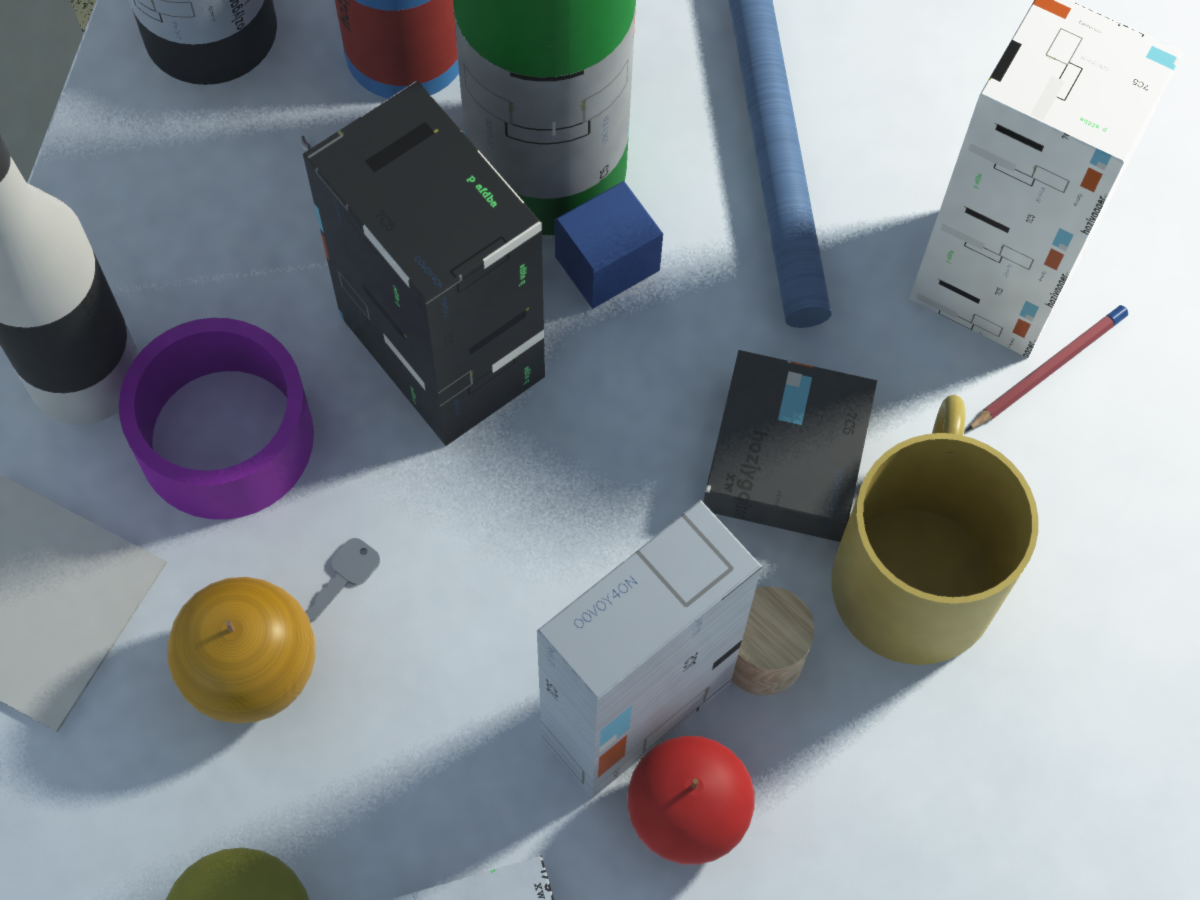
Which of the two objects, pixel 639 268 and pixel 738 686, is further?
pixel 639 268

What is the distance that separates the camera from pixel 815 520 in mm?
1018

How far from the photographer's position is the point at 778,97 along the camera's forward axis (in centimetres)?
111.0

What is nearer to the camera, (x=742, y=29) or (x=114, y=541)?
(x=114, y=541)

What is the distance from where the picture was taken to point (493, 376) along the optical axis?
1.022m

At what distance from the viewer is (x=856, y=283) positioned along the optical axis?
109.6 cm

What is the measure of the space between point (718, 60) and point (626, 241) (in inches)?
6.15

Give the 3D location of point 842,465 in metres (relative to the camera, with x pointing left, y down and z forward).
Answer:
(-0.122, 0.008, 1.024)

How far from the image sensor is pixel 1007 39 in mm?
1157

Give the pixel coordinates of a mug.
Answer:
(933, 543)

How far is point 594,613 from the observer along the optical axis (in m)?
0.835

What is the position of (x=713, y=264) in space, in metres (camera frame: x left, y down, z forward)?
(-0.061, -0.100, 1.099)

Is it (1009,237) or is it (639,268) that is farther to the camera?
(639,268)

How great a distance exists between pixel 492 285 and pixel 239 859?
0.935 ft

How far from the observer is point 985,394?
1071mm

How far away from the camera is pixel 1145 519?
1046 mm

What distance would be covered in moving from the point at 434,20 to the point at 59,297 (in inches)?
10.43

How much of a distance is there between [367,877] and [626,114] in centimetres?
40.5
